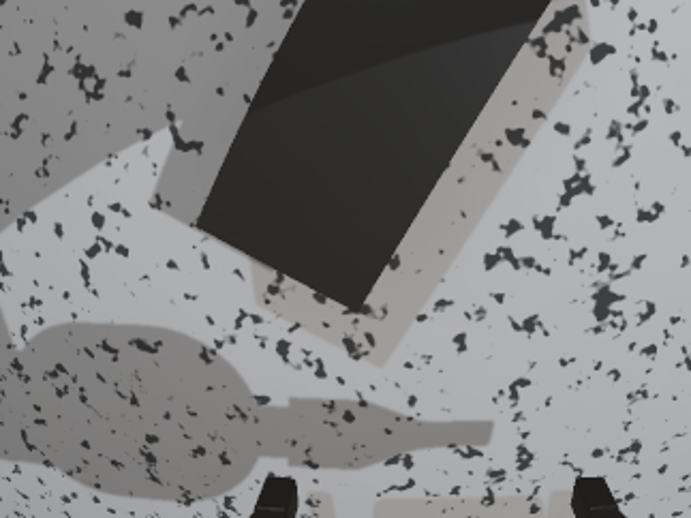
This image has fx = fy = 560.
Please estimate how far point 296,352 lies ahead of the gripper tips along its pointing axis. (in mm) 36mm ahead.
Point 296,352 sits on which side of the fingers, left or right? Left for point 296,352.
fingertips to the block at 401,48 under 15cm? yep
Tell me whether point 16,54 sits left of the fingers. yep
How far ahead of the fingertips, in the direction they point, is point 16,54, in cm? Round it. That'd be 2cm.
